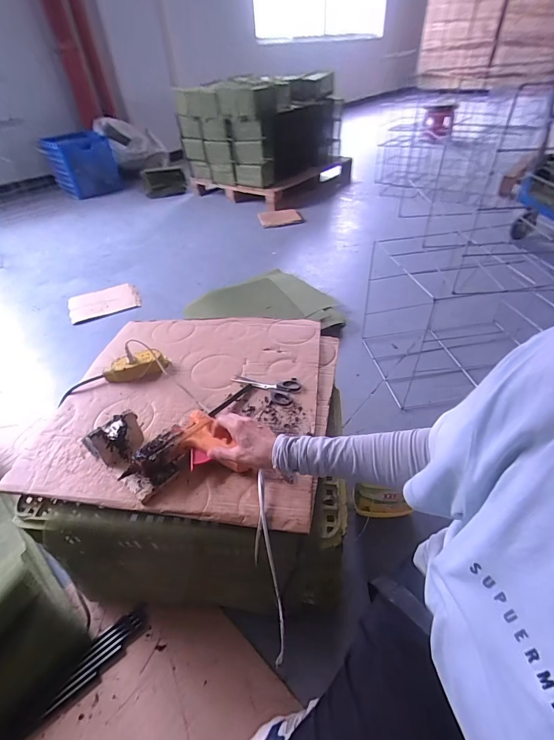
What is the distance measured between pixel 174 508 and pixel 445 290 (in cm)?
101.4

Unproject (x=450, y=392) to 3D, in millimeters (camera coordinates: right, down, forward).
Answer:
(568, 77, 1158)

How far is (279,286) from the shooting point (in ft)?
5.461

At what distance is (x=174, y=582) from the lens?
0.673 m

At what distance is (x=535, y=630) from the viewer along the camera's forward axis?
0.700 feet

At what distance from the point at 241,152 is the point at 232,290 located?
1.493 m

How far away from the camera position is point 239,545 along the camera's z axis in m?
0.584

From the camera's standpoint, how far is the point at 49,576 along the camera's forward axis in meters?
0.760

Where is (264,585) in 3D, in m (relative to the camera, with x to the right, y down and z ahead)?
(-0.023, 0.392, 0.618)

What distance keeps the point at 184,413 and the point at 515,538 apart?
1.951 feet

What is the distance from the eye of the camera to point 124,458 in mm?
618

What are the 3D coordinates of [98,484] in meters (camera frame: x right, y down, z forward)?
(-0.311, 0.201, 0.600)

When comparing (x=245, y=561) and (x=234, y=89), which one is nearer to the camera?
(x=245, y=561)

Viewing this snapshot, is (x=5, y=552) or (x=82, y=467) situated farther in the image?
(x=5, y=552)

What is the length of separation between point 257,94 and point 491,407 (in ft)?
9.044

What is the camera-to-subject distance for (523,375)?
0.768 ft

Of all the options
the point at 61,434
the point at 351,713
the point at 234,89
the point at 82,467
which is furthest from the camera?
the point at 234,89

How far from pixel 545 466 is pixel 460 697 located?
204 mm

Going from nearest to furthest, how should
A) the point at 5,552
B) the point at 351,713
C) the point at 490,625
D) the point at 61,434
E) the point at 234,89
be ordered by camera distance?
1. the point at 490,625
2. the point at 351,713
3. the point at 61,434
4. the point at 5,552
5. the point at 234,89

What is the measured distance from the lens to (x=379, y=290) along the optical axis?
1307 mm

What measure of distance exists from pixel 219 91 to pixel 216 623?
286.1 cm

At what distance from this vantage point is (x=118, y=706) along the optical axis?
61.9 cm

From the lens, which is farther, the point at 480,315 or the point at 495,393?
the point at 480,315
